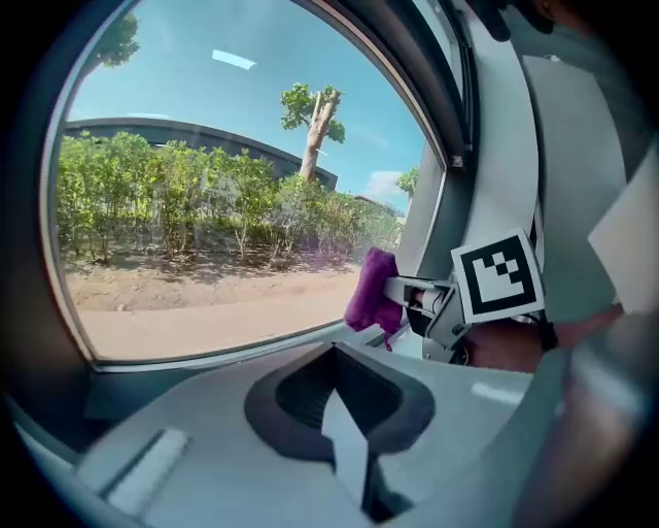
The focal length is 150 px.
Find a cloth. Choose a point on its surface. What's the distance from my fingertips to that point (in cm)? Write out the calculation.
Where the fingertips would meet: at (342, 337), depth ≈ 11.0 cm
Cloth: at (371, 292), depth ≈ 21.5 cm
Ahead = object depth - fingertip depth = 21.5 - 11.0 = 10.5 cm
Right of the fingertips ≈ 4.8 cm
Down from the fingertips ≈ -1.7 cm
Total distance = √(ahead² + right² + down²) = √(10.5² + 4.8² + (-1.7)²) = 11.7 cm
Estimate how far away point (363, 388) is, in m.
0.072
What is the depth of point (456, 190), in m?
0.458
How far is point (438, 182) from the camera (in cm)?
50.0
